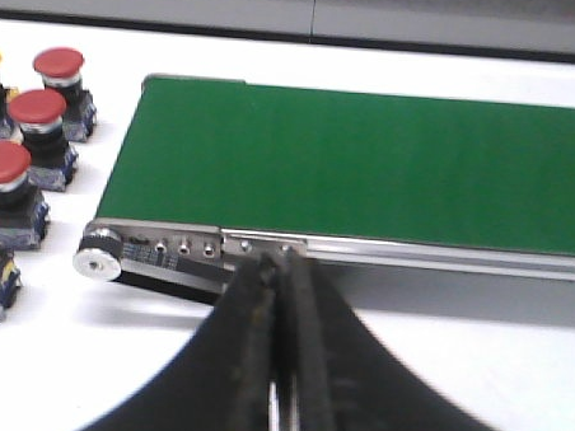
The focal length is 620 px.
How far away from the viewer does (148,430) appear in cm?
6.5

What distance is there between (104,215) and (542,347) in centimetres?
28.7

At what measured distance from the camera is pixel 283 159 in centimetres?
41.7

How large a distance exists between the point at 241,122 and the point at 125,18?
27.8 centimetres

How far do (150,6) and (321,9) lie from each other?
0.576 feet

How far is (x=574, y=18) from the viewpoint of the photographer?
1.992 ft

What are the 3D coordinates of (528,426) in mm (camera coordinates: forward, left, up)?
(379, -139, -121)

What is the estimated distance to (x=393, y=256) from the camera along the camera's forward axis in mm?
383

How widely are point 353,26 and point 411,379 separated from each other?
59.5 centimetres

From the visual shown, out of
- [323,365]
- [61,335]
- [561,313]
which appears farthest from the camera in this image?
[561,313]

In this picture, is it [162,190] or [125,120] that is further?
[125,120]

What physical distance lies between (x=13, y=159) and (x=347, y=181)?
213 mm

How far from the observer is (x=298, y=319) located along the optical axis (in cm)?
9.6

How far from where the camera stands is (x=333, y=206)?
0.391 m

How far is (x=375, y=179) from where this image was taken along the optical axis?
409 mm

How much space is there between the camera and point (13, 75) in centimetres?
57.2

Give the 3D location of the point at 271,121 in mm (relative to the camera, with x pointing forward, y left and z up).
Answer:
(445, 11, 68)

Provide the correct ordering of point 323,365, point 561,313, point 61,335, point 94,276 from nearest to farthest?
point 323,365 < point 94,276 < point 61,335 < point 561,313

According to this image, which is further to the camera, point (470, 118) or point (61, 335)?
point (470, 118)

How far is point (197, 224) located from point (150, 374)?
94 millimetres

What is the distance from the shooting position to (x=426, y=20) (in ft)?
2.036

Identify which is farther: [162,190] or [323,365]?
[162,190]

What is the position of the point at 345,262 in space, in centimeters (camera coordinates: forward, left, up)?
(39.0, -3.6, -2.9)
